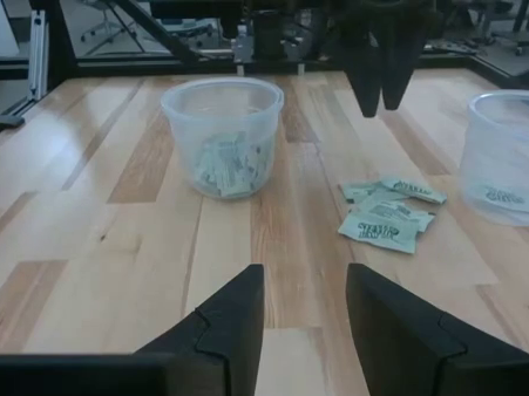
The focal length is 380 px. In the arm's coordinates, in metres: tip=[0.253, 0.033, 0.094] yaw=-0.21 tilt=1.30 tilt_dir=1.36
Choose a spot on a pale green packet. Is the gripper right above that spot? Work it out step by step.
Pale green packet: at (387, 233)
Spot straight below the gripper: below the image
Gap right in the image ≈ 0.086 m
Gap up in the image ≈ 0.163 m
Image right, in the arm's axes = (cos(yaw), sin(yaw)) = (cos(-0.21), sin(-0.21)) = (0.978, -0.208)
Image up, in the arm's axes = (-sin(yaw), cos(yaw)) = (0.208, 0.978)
Move = gap right × image right + gap up × image up = 0.086 × (0.978, -0.208) + 0.163 × (0.208, 0.978) = (0.118, 0.142) m
New position = tip + move = (0.253, 0.033) + (0.118, 0.142) = (0.371, 0.175) m
Distance to move = √(0.118² + 0.142²) = 0.185 m
Lined up (within 0.02 m)? 0.185 ≥ 0.02, so no
